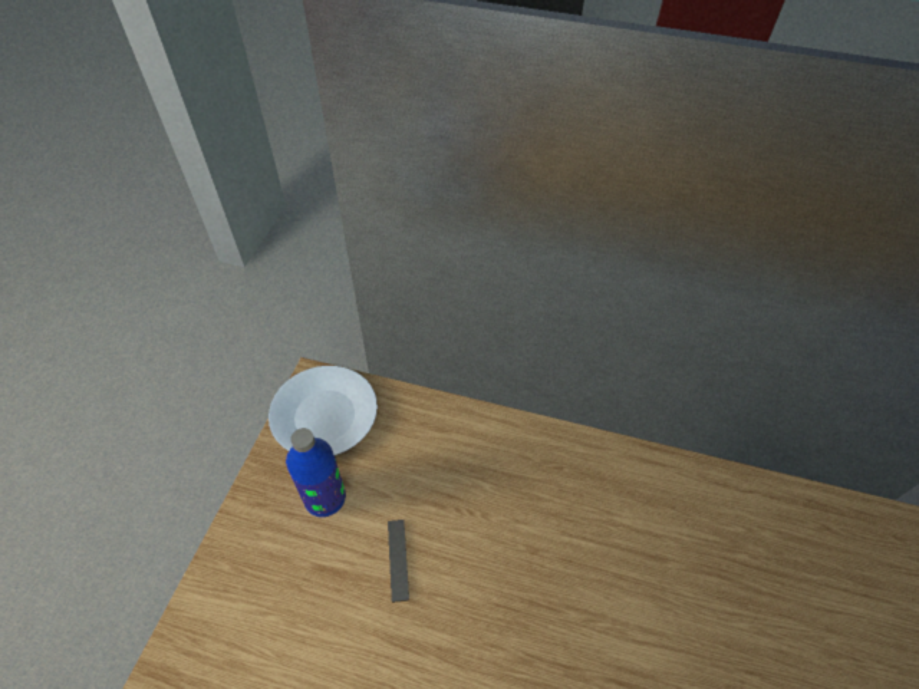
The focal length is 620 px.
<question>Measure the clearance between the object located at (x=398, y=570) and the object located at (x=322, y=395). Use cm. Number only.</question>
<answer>13.6</answer>
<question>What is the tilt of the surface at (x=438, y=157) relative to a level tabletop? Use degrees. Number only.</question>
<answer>90</answer>
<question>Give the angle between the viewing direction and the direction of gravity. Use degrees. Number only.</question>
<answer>37</answer>
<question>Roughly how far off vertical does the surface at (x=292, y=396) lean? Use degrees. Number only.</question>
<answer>61</answer>
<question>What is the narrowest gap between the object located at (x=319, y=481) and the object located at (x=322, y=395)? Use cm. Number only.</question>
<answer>2.5</answer>
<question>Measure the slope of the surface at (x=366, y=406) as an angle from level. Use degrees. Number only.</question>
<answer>30</answer>
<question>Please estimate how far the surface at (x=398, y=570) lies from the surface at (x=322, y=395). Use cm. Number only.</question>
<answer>34.2</answer>
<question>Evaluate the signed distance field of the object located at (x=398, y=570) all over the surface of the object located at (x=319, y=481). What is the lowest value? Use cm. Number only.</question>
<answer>7.8</answer>
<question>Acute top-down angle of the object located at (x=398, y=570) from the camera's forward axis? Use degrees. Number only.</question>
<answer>8</answer>
